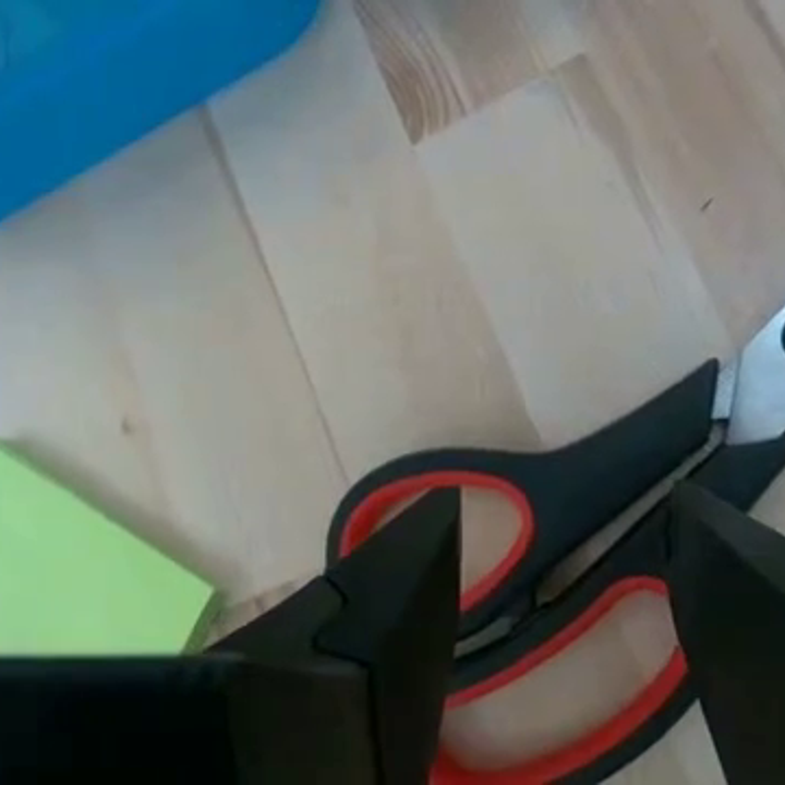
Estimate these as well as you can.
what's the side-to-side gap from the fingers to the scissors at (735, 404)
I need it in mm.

right 34 mm

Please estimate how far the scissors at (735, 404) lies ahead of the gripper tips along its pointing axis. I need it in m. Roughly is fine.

0.03 m

